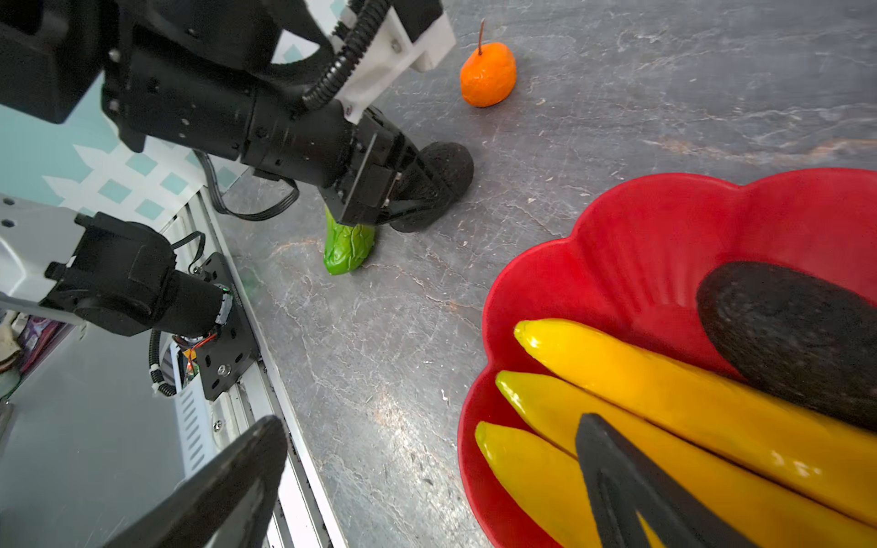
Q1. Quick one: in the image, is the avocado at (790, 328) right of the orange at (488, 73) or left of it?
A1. right

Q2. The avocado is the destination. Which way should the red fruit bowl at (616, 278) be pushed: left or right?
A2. right

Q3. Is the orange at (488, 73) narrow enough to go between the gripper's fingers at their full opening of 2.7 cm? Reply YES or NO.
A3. NO

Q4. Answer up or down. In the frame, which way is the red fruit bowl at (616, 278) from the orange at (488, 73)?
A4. down

